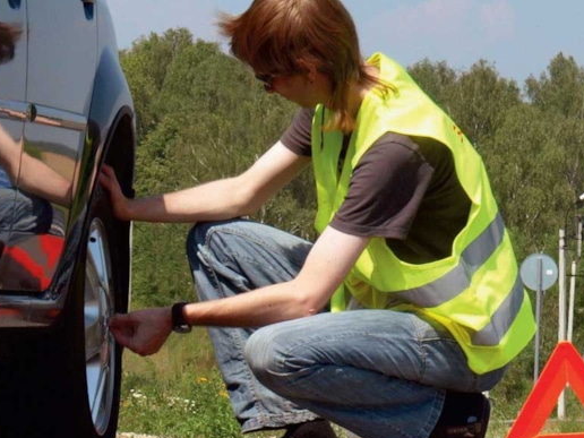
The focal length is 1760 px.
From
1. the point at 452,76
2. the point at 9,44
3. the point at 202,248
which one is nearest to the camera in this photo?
the point at 9,44

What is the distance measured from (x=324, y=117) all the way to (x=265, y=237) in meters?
0.40

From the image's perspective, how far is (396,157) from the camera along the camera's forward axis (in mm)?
4740

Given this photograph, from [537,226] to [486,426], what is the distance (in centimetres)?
6436

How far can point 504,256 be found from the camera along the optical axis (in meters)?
5.03

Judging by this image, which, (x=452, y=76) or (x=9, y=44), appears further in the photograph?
(x=452, y=76)

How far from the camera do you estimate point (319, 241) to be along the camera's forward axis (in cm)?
475

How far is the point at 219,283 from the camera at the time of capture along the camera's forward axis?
16.9 ft

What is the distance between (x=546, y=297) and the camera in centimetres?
6759

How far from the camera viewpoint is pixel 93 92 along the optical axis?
5.10m

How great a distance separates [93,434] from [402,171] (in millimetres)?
1279

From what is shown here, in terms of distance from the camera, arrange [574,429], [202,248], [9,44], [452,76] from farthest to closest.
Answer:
[452,76] → [574,429] → [202,248] → [9,44]

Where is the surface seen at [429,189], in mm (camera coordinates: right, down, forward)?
(381, -82, 4872)

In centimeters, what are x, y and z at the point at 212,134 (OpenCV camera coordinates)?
(-281, -299, 6209)

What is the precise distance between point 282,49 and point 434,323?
34.8 inches

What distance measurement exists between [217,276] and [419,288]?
0.64 meters

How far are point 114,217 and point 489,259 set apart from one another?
123 cm

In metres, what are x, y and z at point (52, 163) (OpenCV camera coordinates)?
(-0.65, -0.15, 4.76)

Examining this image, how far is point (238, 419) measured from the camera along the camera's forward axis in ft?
17.3

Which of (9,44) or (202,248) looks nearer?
(9,44)

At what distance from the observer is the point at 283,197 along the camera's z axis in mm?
57506

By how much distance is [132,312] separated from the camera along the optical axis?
16.3 ft

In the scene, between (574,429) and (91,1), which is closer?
(91,1)
